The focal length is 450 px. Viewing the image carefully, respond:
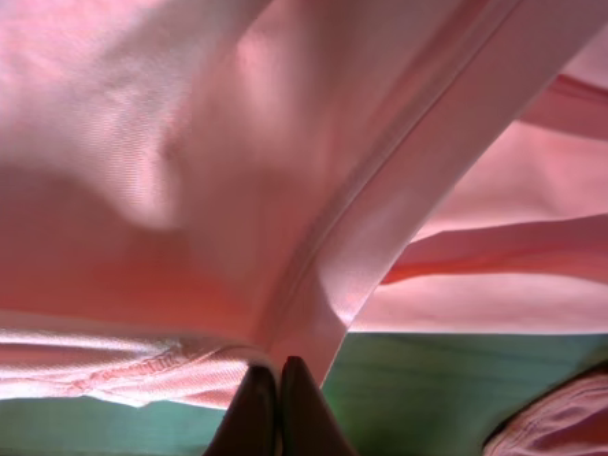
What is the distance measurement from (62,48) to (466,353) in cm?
20.3

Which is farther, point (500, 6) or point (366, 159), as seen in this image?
point (366, 159)

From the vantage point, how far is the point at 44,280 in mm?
156

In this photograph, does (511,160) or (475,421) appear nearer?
(511,160)

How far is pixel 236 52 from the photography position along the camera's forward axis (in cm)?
12.0

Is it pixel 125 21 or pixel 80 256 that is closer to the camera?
pixel 125 21

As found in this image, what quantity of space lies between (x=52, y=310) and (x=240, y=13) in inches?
4.99

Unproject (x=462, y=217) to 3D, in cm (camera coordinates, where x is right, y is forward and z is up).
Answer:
(5.4, 15.5, 0.4)

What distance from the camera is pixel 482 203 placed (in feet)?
0.50

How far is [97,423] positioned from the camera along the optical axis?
0.23m

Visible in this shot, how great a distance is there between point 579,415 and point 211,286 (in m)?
0.22

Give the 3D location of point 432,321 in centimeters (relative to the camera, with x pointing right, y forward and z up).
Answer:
(5.3, 19.0, -3.9)

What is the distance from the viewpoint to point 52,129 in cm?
12.7

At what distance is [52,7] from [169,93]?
0.04 meters

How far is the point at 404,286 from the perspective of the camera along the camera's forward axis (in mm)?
177

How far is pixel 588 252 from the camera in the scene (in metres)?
0.17

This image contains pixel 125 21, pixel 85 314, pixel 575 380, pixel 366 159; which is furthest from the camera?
pixel 575 380

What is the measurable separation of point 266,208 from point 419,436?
19.3cm

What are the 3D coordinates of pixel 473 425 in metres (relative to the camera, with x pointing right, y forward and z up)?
(0.097, 0.262, -0.114)

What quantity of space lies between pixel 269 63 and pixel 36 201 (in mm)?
88

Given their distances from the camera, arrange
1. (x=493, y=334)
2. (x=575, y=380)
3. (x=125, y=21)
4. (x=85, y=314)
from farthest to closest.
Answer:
(x=575, y=380) > (x=493, y=334) > (x=85, y=314) > (x=125, y=21)

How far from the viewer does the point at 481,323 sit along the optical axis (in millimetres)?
192

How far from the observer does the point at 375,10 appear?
0.12 metres
